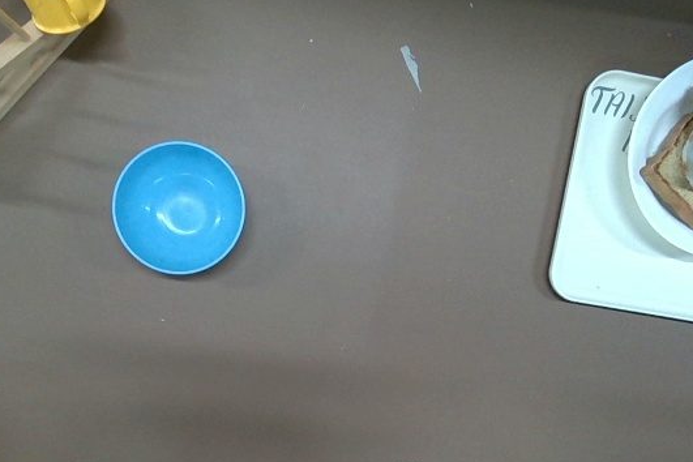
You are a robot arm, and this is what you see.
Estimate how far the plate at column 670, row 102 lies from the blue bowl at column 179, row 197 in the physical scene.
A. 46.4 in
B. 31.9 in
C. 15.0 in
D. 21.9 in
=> D
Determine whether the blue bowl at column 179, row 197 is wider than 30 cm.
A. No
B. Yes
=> A
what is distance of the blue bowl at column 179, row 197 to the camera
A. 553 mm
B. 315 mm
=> A
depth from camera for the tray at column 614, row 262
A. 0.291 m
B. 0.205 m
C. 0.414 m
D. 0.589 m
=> D
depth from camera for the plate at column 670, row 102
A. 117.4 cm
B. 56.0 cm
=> B
